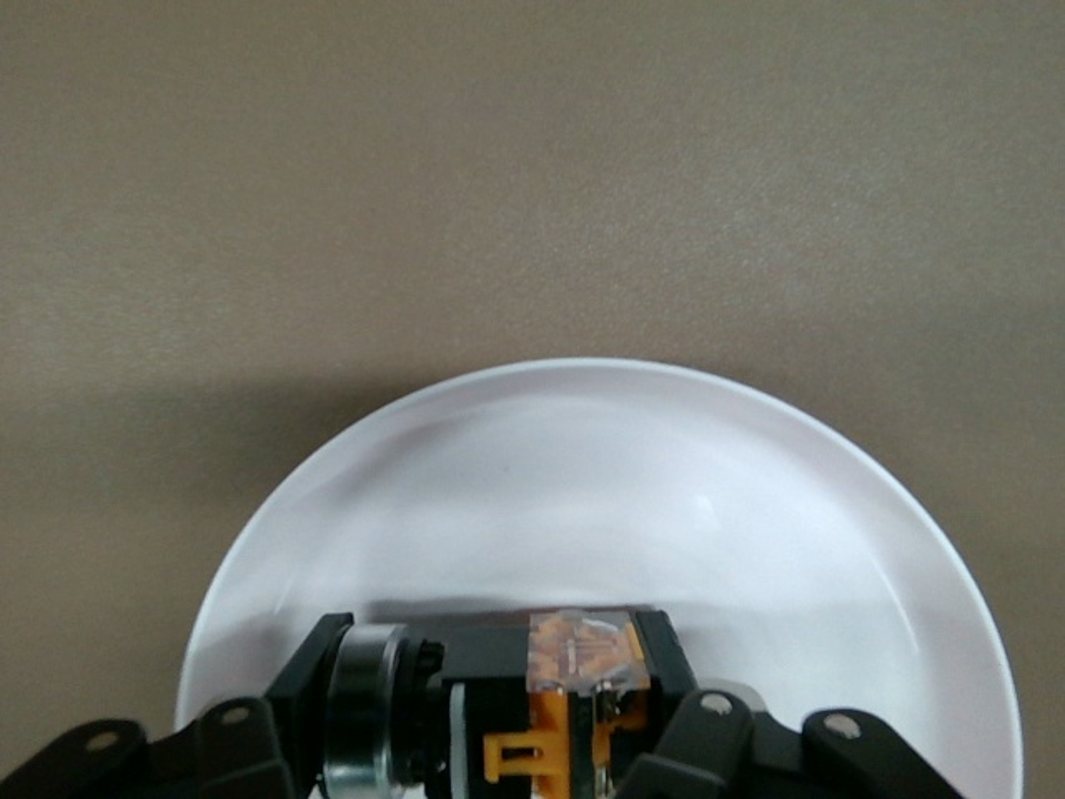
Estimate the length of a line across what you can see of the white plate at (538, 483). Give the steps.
Actual size: about 15.6 cm
Opposite edges: (246, 527), (978, 596)
Apparent size = sqrt((978 - 246)^2 + (596 - 527)^2) = 735 px
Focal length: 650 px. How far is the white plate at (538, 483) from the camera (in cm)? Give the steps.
Depth = focal length * actual size / apparent size = 650 * 15.6 / 735 = 13.8 cm
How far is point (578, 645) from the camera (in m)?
0.129
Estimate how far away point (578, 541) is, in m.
0.148
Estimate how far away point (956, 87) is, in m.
0.139
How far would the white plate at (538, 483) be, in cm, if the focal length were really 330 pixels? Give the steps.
Depth = focal length * actual size / apparent size = 330 * 15.6 / 735 = 7.0 cm
